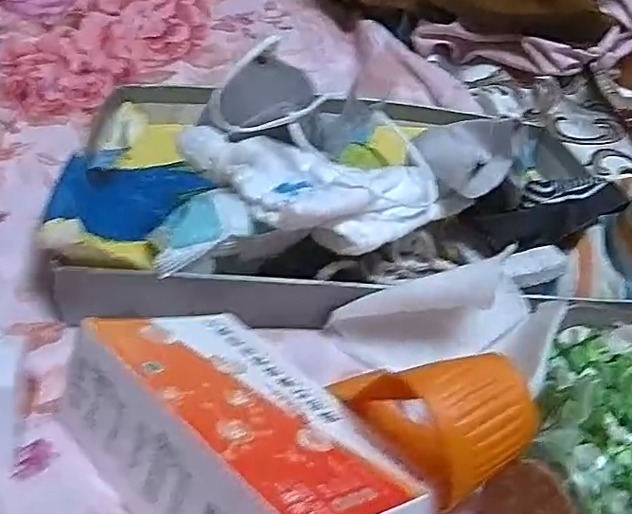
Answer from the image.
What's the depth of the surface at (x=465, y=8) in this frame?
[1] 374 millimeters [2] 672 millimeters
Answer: [2] 672 millimeters
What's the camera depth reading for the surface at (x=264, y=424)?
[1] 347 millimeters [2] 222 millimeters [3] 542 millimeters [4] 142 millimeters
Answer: [2] 222 millimeters
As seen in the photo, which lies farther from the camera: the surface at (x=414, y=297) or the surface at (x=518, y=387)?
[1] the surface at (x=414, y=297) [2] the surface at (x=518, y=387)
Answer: [1] the surface at (x=414, y=297)
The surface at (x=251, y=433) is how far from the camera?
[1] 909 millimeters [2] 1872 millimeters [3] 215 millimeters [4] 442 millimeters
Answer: [3] 215 millimeters
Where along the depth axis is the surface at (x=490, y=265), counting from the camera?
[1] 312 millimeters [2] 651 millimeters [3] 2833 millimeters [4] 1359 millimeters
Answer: [1] 312 millimeters
